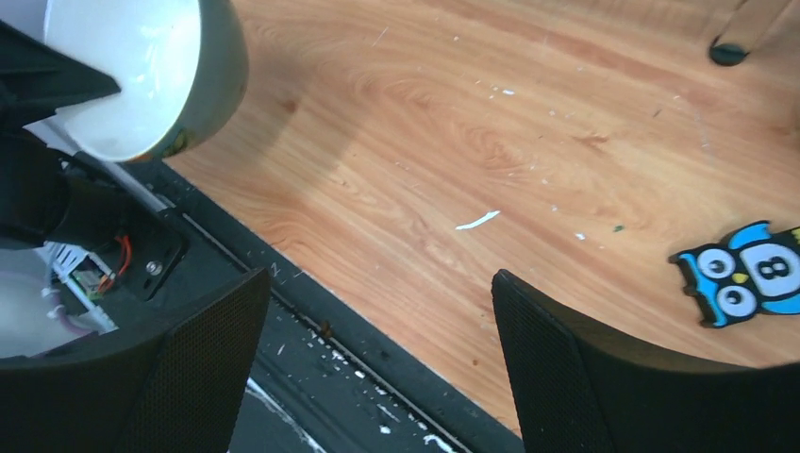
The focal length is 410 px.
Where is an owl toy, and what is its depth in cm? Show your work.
Location: (740, 271)
Endpoints: (732, 232), (748, 319)
Size in the image = sqrt((748 - 732)**2 + (319 - 232)**2) = 88 px
True size ~ 5.1 cm
Depth = focal length * true size / size in the image = 410 * 5.1 / 88 = 23.8 cm
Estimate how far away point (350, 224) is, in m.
0.337
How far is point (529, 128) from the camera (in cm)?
30.9
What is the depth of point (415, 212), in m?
0.322
